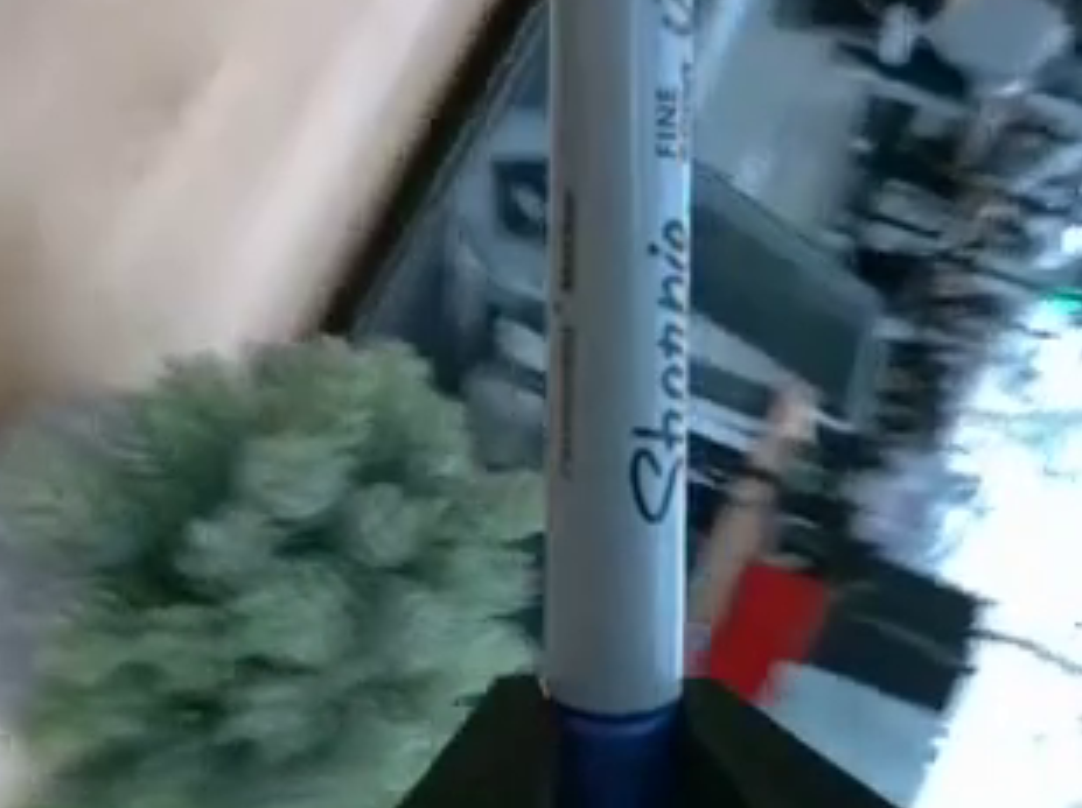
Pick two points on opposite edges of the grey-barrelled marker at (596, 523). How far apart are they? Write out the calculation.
Real size ≈ 1.2 cm
Opposite edges: (548, 522), (685, 526)
Apparent size = √((685 − 548)² + (526 − 522)²) = 137 px
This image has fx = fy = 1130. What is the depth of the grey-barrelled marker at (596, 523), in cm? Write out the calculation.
Distance from the camera = focal length × real size ÷ apparent size = 1130 × 1.2 ÷ 137 = 9.9 cm
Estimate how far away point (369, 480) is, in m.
0.28
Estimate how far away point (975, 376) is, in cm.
420.8
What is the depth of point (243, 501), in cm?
23.1
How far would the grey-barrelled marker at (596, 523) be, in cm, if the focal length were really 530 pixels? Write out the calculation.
Distance from the camera = focal length × real size ÷ apparent size = 530 × 1.2 ÷ 137 = 4.6 cm
